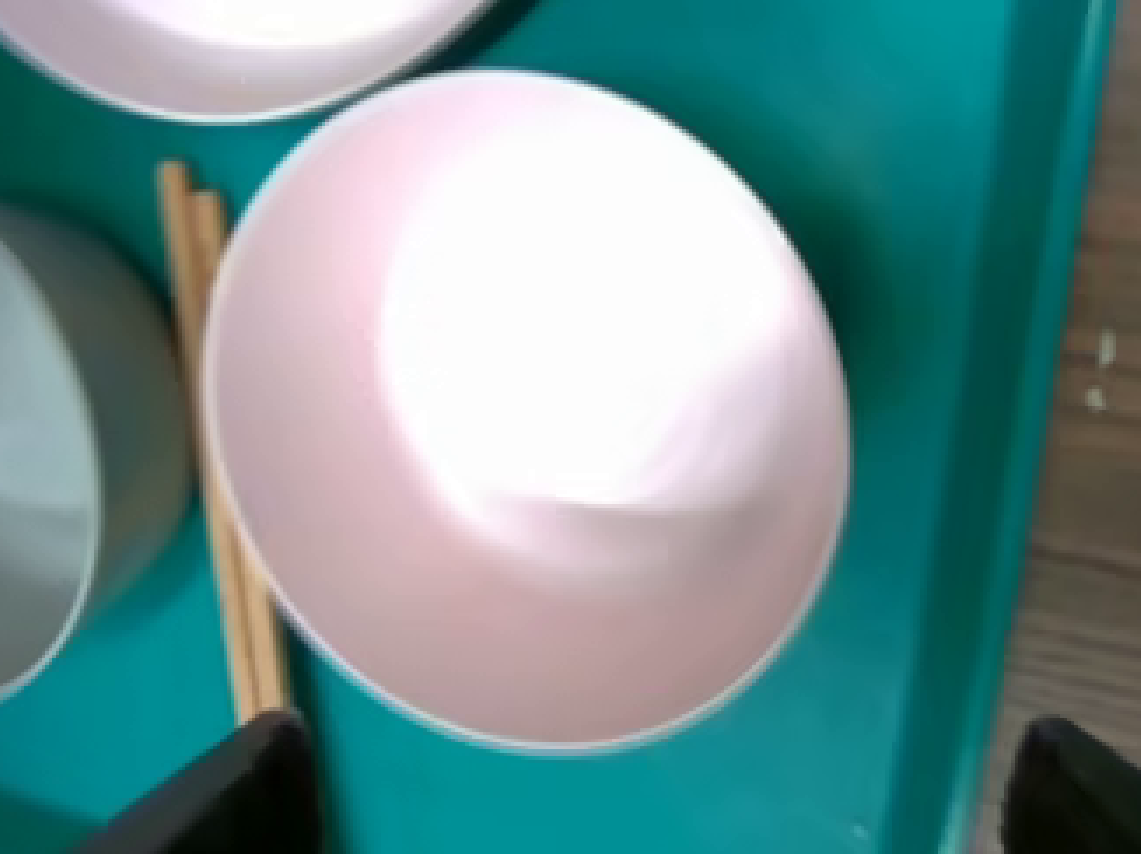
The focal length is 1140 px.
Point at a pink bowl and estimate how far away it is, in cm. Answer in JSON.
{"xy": [554, 607], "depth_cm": 23.6}
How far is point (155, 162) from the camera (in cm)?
26.3
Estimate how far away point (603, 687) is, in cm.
22.4
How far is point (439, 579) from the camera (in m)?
0.23
